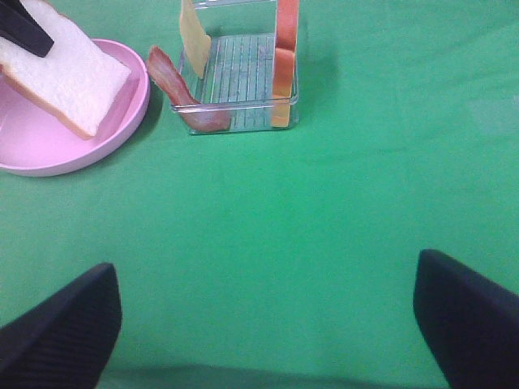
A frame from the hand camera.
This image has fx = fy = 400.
- Tell me the sideways offset of the bread slice at (75, 83) relative to the end effector. No need to be exact. Spell it out.
- left eighteen centimetres
- How far forward, along the gripper's axis, is the bread slice at (75, 83) from the tips of the jaws? No need to be exact. Spell it out.
- thirty-three centimetres
- For alignment with the plate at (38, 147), is a left correction of the hand required? Return a boolean.
- true
- What forward advance puts the fingertips level with the plate? No need to be exact. Spell it out.
- thirty-four centimetres
